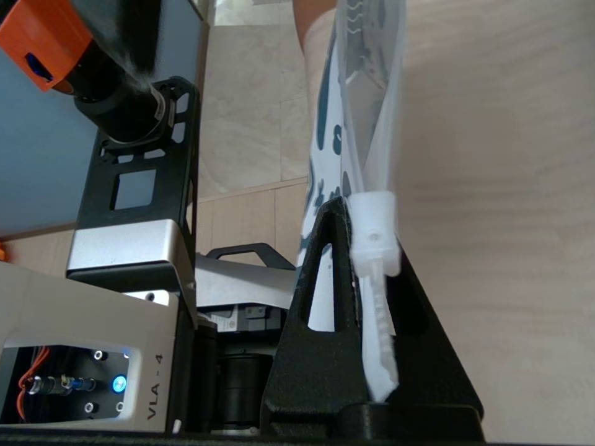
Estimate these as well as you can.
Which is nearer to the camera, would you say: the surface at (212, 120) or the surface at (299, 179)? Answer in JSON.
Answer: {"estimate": "surface at (299, 179)"}
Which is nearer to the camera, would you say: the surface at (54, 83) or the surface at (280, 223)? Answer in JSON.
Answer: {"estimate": "surface at (54, 83)"}
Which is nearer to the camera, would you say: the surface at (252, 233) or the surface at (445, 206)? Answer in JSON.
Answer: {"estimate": "surface at (445, 206)"}
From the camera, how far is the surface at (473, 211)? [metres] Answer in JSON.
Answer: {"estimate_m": 0.212}
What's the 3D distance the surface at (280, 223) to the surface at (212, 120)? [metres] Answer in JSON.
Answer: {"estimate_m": 0.585}
